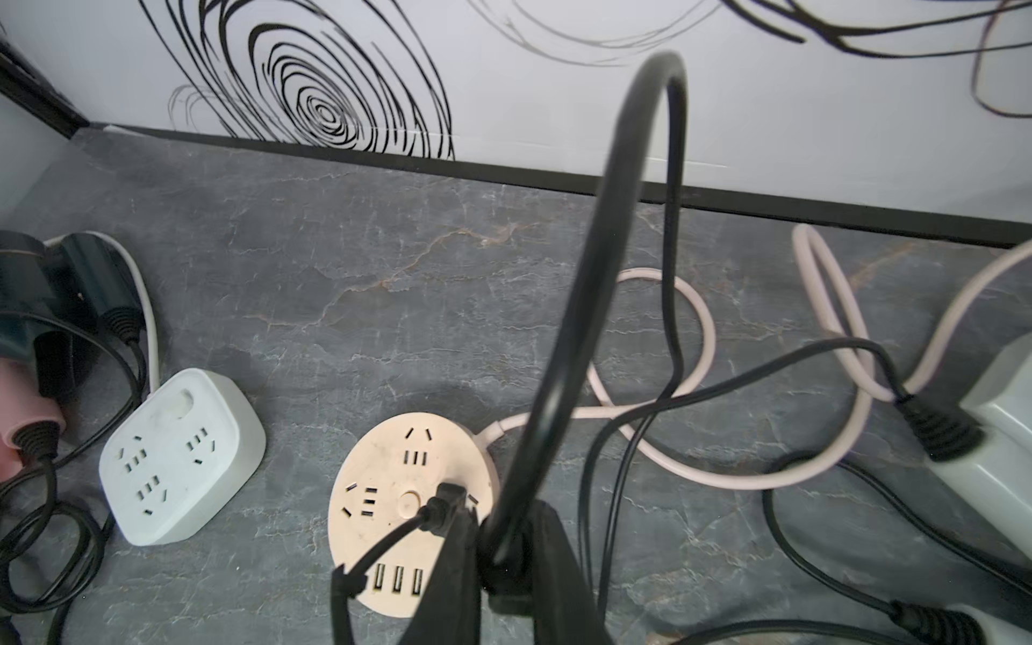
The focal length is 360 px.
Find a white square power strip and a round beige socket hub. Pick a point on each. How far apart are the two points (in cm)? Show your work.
White square power strip: at (184, 451), depth ≈ 26.1 cm
Round beige socket hub: at (417, 451), depth ≈ 23.8 cm
Difference in the image plane ≈ 17.4 cm
Depth difference = 26.1 − 23.8 = 2.3 cm
Straight-line distance = √(difference in the image plane² + depth difference²) = √(17.4² + 2.3²) = 17.6 cm
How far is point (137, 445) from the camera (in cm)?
26.8
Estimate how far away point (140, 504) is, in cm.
25.2
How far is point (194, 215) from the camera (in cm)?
39.0
